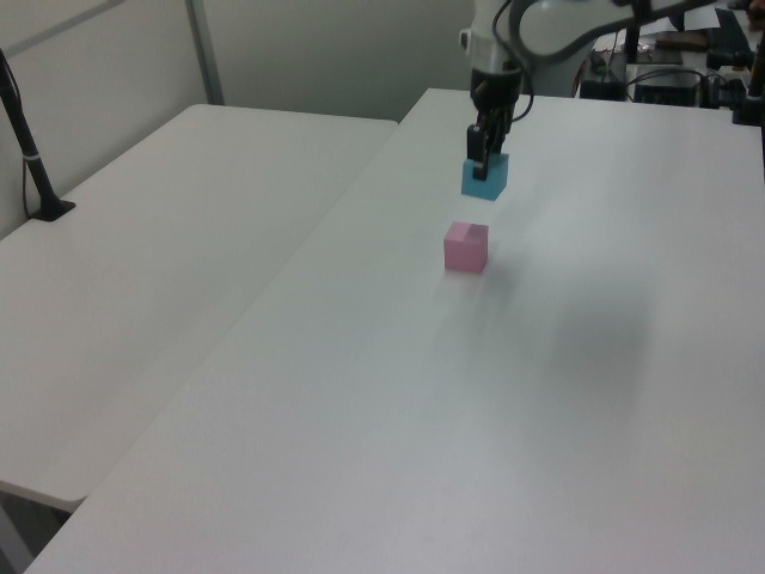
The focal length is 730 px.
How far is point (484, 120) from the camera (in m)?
1.10
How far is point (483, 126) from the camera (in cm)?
110.0
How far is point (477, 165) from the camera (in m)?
1.15
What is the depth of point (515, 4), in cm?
91.9
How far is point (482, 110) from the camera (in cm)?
109.9
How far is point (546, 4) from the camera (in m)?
0.89
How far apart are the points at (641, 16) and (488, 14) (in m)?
0.22
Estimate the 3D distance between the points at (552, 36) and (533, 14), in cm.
3.5
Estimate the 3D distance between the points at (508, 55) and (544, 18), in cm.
14.3
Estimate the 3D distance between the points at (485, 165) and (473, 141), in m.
0.06
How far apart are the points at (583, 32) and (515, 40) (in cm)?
8.6
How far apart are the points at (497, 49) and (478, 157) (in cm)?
16.6
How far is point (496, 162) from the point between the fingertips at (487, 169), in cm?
2.8
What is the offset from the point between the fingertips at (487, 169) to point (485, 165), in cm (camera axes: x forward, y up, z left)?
-4.2, -0.1, 0.8
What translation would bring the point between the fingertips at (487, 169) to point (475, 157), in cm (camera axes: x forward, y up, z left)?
-7.0, 0.7, 2.8
